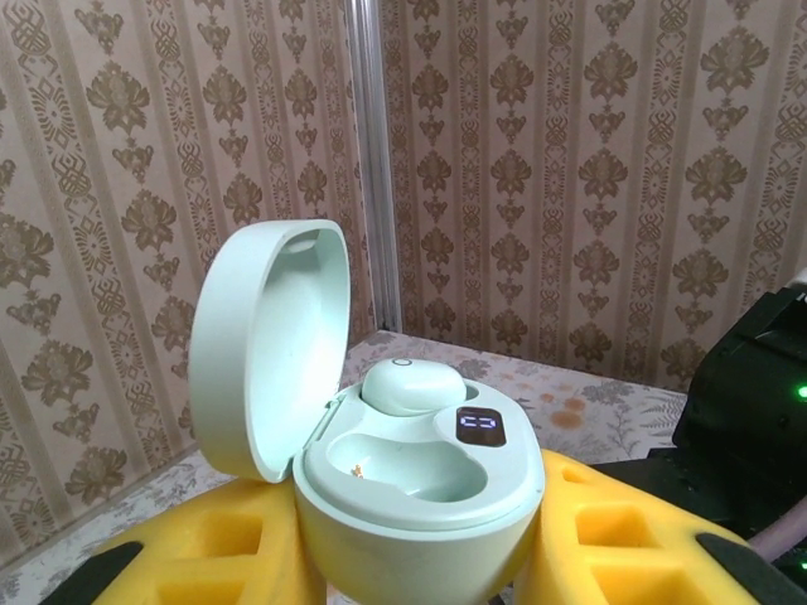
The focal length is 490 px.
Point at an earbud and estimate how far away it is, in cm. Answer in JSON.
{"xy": [401, 387], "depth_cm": 9.2}
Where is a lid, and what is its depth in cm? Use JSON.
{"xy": [272, 309], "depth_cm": 8.9}
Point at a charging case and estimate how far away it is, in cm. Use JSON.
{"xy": [419, 503], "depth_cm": 6.4}
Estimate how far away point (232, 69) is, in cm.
64.7
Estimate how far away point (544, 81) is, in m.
0.707
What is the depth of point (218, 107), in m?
0.639
